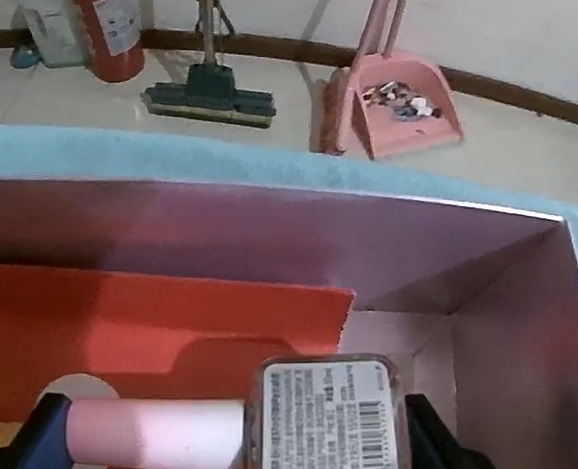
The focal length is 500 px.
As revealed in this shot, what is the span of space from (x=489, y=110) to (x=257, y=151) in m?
1.143

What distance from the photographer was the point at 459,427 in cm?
14.3

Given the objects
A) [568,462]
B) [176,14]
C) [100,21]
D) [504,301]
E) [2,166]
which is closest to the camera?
[568,462]

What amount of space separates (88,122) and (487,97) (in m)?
0.965

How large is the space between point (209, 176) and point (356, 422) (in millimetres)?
109

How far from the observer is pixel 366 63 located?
1046mm

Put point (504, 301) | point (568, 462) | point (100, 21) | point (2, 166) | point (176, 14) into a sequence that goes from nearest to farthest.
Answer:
point (568, 462) → point (504, 301) → point (2, 166) → point (100, 21) → point (176, 14)

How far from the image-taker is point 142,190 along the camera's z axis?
10.0 cm

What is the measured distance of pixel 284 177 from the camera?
18.2cm

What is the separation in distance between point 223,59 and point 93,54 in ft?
1.018

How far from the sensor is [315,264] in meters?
0.128

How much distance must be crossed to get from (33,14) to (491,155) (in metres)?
1.098

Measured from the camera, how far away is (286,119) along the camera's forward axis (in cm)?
108.2

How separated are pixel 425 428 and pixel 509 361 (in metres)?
0.038

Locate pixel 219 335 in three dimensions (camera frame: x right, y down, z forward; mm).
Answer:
(-20, 30, 145)

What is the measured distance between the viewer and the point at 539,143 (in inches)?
44.82

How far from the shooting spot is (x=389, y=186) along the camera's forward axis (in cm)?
18.6

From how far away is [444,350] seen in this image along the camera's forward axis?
15.4 centimetres

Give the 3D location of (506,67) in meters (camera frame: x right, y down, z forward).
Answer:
(0.536, -0.410, 1.092)

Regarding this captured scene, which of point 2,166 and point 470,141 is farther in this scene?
point 470,141

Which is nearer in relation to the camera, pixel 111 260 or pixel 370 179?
pixel 111 260

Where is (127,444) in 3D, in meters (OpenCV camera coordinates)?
(-0.034, 0.046, 0.098)
